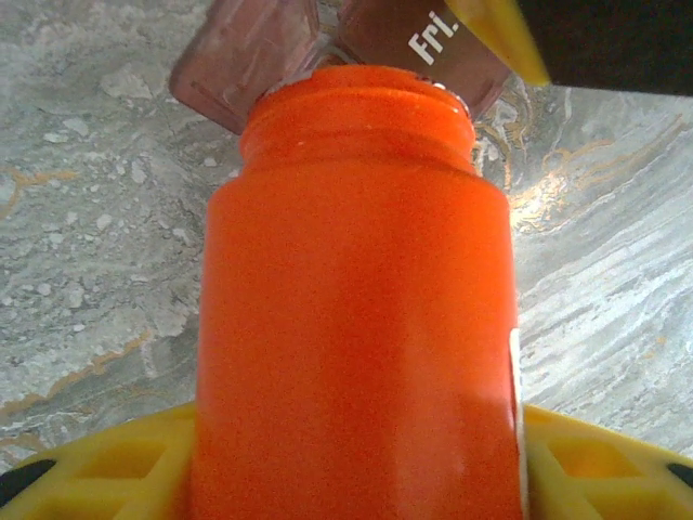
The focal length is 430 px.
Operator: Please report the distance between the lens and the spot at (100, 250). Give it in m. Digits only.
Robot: 0.113
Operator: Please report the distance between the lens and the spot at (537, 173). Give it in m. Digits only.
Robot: 0.135
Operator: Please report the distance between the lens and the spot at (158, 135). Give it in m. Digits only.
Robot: 0.108
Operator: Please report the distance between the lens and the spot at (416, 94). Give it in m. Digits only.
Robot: 0.065
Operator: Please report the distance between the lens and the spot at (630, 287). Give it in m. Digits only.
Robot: 0.156
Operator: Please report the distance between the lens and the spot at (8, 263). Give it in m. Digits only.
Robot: 0.109
